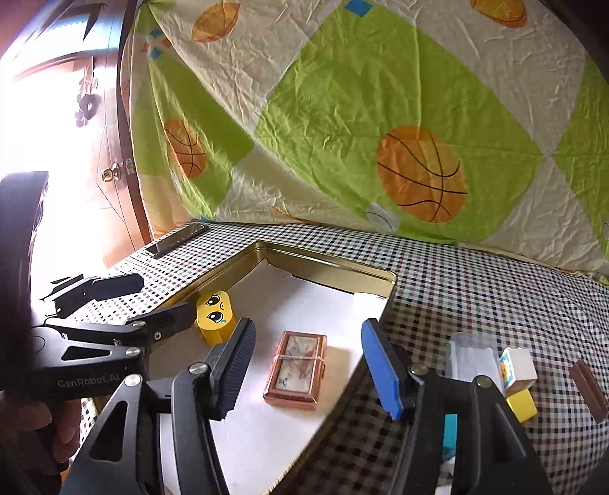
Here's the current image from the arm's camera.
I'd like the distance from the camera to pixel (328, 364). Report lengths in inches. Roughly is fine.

That's 8 inches.

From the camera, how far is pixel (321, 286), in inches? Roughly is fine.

Looks like 12 inches.

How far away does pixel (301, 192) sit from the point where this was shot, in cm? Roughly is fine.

Roughly 44 centimetres.

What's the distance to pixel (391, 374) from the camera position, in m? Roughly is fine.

Estimated at 0.08 metres.

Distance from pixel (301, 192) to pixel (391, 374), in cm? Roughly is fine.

Straight line: 41 centimetres.

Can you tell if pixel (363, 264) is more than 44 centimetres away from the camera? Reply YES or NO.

NO

